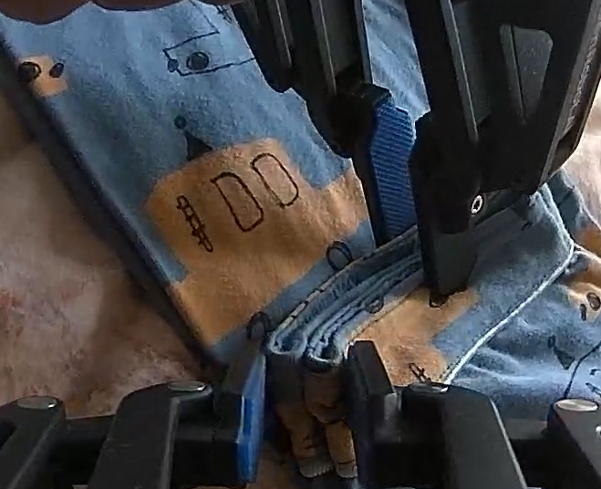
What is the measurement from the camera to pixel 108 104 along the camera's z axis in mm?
190

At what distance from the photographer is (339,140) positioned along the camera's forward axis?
194 mm

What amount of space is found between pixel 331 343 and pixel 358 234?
0.067 m

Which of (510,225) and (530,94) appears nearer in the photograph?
(530,94)

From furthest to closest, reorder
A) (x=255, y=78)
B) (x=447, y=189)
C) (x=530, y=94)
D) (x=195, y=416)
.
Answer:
1. (x=255, y=78)
2. (x=447, y=189)
3. (x=530, y=94)
4. (x=195, y=416)

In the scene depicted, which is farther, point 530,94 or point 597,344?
point 597,344

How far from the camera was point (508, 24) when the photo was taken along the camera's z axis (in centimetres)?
12.0

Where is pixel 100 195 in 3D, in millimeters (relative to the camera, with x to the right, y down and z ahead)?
(-53, -12, 177)

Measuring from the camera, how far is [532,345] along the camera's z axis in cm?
21.0

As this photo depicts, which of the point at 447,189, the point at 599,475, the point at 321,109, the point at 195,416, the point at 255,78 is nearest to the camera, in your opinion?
the point at 599,475

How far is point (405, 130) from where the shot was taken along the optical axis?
18.9cm

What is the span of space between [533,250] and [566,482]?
14.6 cm

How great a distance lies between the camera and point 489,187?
0.506ft

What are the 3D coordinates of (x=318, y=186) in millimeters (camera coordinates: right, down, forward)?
(6, -18, 212)

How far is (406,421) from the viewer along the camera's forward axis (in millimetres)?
98

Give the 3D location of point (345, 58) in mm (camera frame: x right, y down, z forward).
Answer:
(12, -51, 184)

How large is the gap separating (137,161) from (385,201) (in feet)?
0.234

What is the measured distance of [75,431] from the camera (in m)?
0.088

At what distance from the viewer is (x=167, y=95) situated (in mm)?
202

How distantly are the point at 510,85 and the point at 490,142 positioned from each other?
0.059 ft

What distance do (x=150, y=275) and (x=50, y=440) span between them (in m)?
0.095

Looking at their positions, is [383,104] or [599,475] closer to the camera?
[599,475]

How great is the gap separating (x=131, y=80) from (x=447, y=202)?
100 mm
